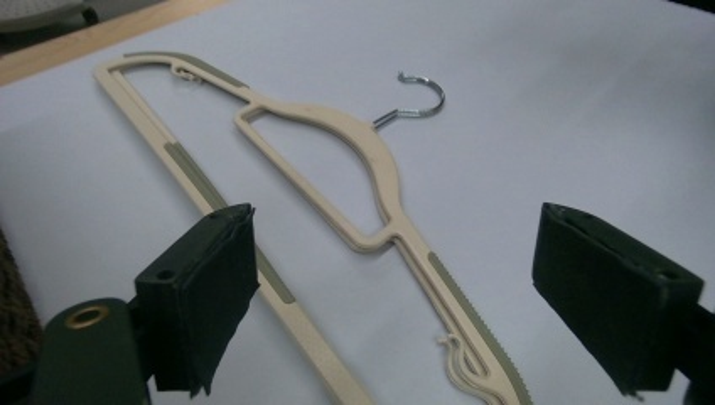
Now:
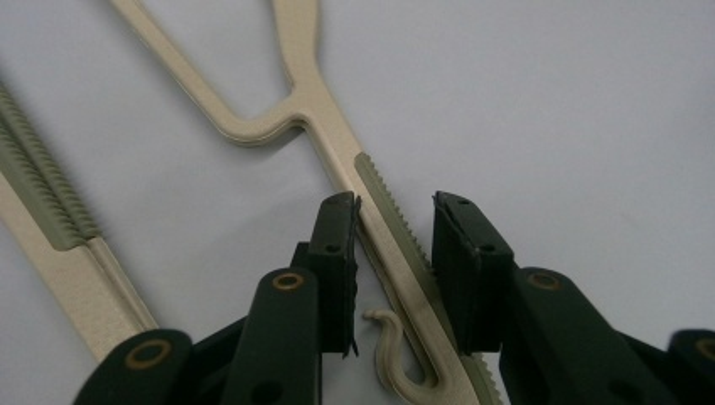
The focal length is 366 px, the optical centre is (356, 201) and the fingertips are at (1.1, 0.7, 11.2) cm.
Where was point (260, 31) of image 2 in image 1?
[368, 190]
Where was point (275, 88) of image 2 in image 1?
[378, 221]
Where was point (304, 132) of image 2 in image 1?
[394, 244]
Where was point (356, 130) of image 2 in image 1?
[426, 241]
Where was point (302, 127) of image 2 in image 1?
[394, 241]
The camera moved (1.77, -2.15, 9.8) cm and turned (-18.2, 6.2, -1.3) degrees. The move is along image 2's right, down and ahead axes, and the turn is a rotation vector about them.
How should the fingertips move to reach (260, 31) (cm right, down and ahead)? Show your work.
Same point in image 1: (368, 190)
Lens distortion: small
Corrected for the turn = (368, 190) rotated by (18.2, -6.2, 1.3) degrees = (329, 68)
Parallax in x = 329 − 260 = 69 px
Pixels from centre = 329 − 356 = -27 px
Depth = (focal length × move right − pixels from centre × move ahead) / parallax = (366 × 1.77 − (-27) × 9.8) / 69 = (647.82 − (-264.6)) / 69 = 912.42 / 69 = 13.2 cm
Right of the camera = (x − centre x) × depth / focal length = (260 − 356) × 13.2 / 366 = -3.5 cm
Down from the camera = (y − centre y) × depth / focal length = (31 − 201) × 13.2 / 366 = -6.1 cm
Offset = (right, down, depth) − fingertips = (-3.5, -6.1, 13.2) − (1.1, 0.7, 11.2) = (-4.6, -6.8, 2.0) cm
Is that point where the fingertips would close? no
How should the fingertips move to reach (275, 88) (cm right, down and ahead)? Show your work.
Same point in image 1: (378, 221)
Lens distortion: small
Corrected for the turn = (378, 221) rotated by (18.2, -6.2, 1.3) degrees = (339, 102)
Parallax in x = 339 − 275 = 64 px
Pixels from centre = 339 − 356 = -17 px
Depth = (focal length × move right − pixels from centre × move ahead) / parallax = (366 × 1.77 − (-17) × 9.8) / 64 = (647.82 − (-166.6)) / 64 = 814.42 / 64 = 12.7 cm
Right of the camera = (x − centre x) × depth / focal length = (275 − 356) × 12.7 / 366 = -2.8 cm
Down from the camera = (y − centre y) × depth / focal length = (88 − 201) × 12.7 / 366 = -3.9 cm
Offset = (right, down, depth) − fingertips = (-2.8, -3.9, 12.7) − (1.1, 0.7, 11.2) = (-3.9, -4.6, 1.5) cm
Is that point where the fingertips would close? no
